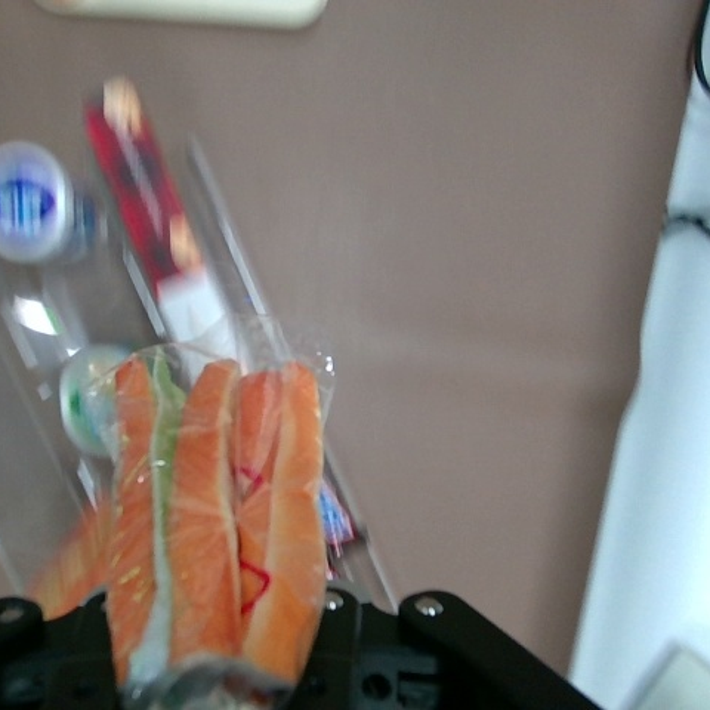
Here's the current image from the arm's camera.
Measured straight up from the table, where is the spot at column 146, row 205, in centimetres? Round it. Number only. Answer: 11
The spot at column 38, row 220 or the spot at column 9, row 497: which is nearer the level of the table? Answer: spot at column 9, row 497
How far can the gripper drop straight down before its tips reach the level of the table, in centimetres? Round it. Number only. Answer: 38
